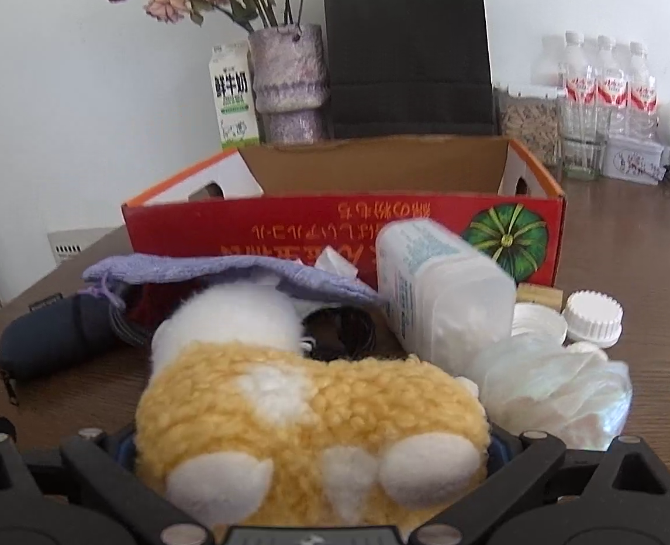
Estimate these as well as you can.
Q1. camera to the surface at (582, 319) distance pls
A1. Looks like 0.221 meters.

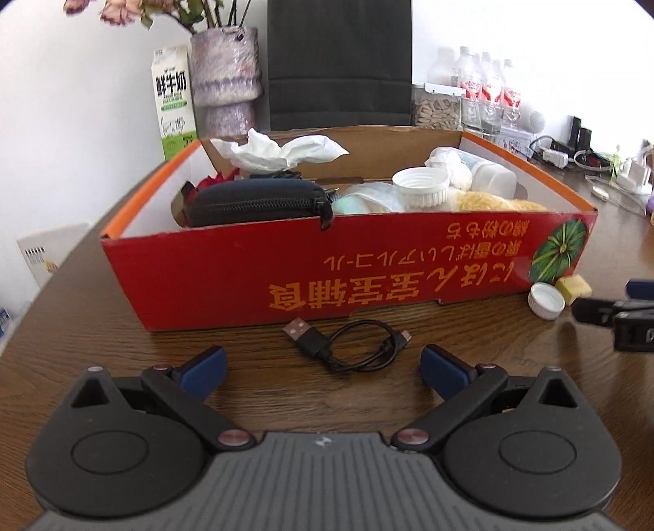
Q2. camera to the surface at (92, 379) distance pls
A2. Looks like 0.072 meters.

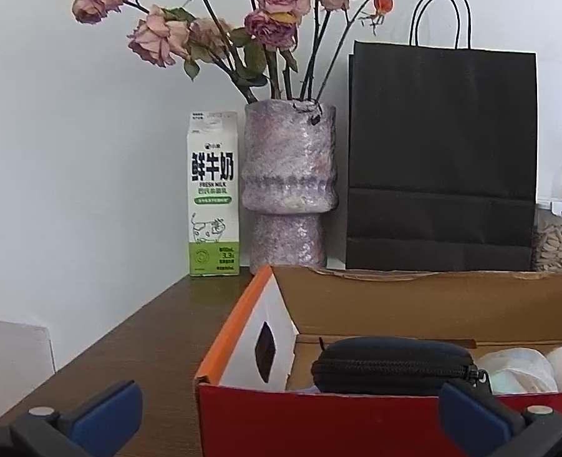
Q3. camera to the surface at (503, 315) distance pls
A3. Looks like 0.385 meters.

